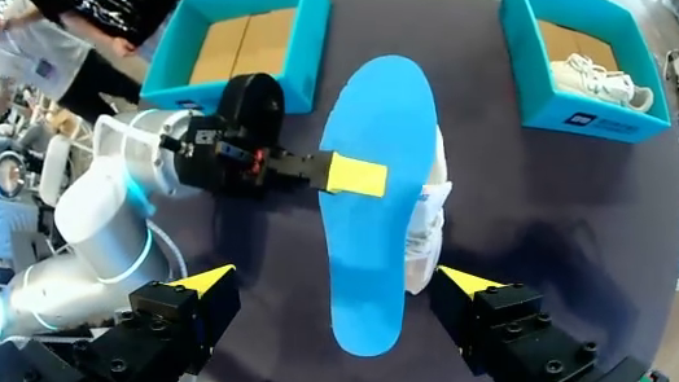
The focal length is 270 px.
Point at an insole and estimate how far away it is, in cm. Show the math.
Position in the image: (384, 115)
Edges: (320, 194), (410, 212)
Apparent size = √((410 - 320)² + (212 - 194)²) = 92 px
Actual size ≈ 6.7 cm
Depth = focal length × actual size / apparent size = 270 × 6.7 / 92 = 19.7 cm
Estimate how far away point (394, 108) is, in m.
0.205
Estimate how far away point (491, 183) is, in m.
0.422
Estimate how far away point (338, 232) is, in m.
0.200
